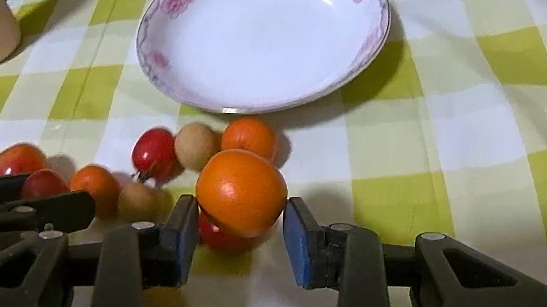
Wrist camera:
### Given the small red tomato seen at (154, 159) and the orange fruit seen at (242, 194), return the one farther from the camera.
small red tomato

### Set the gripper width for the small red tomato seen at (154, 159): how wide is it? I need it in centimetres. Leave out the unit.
2.7

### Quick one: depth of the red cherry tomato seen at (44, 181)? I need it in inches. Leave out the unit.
7.4

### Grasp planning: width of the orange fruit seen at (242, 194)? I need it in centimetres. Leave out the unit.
3.0

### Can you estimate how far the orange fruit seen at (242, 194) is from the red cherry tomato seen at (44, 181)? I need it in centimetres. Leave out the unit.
10.8

